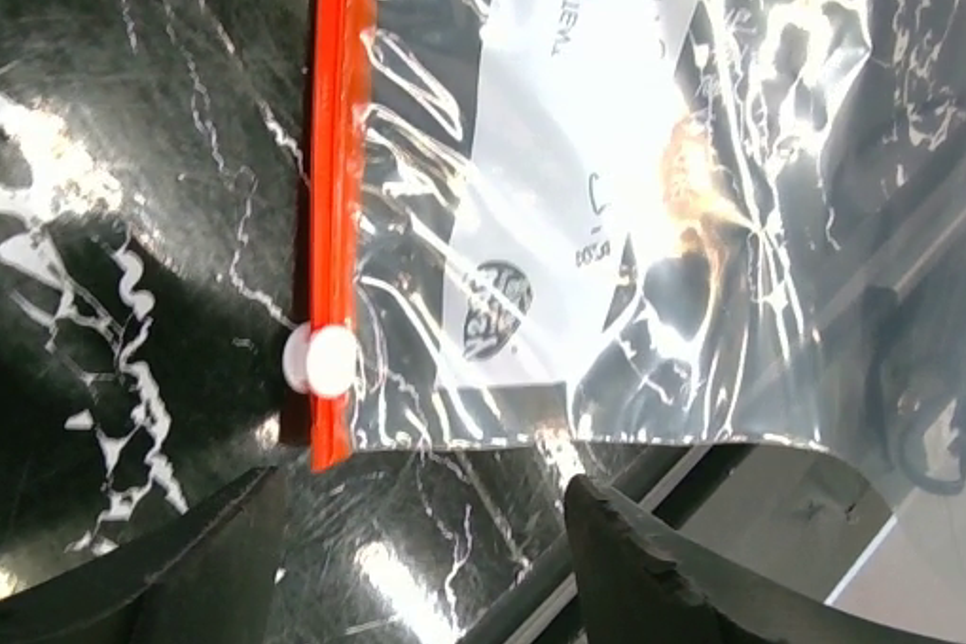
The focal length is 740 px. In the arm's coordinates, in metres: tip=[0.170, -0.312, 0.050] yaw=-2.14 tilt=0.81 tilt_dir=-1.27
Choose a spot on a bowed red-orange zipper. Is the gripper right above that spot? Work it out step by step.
Bowed red-orange zipper: at (338, 165)
Spot straight below the gripper: (345, 448)
Gap right in the image ≈ 0.000 m
Gap up in the image ≈ 0.064 m
Image right, in the arm's axes = (cos(yaw), sin(yaw)) = (cos(-2.14), sin(-2.14)) = (-0.539, -0.842)
Image up, in the arm's axes = (-sin(yaw), cos(yaw)) = (0.842, -0.539)
Move = gap right × image right + gap up × image up = 0.000 × (-0.539, -0.842) + 0.064 × (0.842, -0.539) = (0.054, -0.034) m
New position = tip + move = (0.170, -0.312) + (0.054, -0.034) = (0.224, -0.346) m
Length of the move = √(0.054² + (-0.034)²) = 0.064 m
Lined up (within 0.02 m)? 0.064 ≥ 0.02, so no
